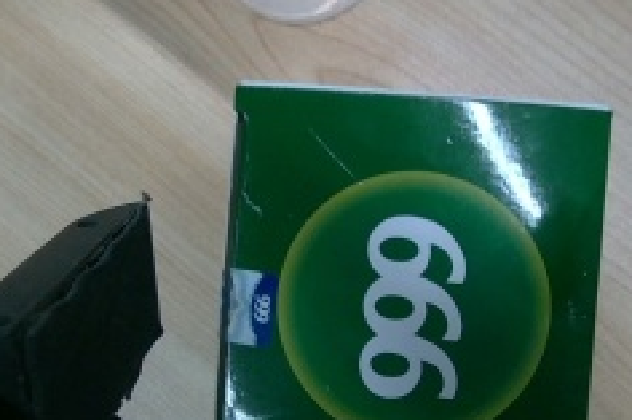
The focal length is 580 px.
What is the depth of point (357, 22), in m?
0.192
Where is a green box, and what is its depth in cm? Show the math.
Pixel: (416, 201)
Edge pixels: (225, 291), (594, 317)
Size in the image = √((594 - 225)² + (317 - 291)²) = 370 px
Actual size ≈ 7.2 cm
Distance from the camera = focal length × actual size / size in the image = 580 × 7.2 / 370 = 11.3 cm
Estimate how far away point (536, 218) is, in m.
0.111
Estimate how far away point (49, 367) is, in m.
0.065
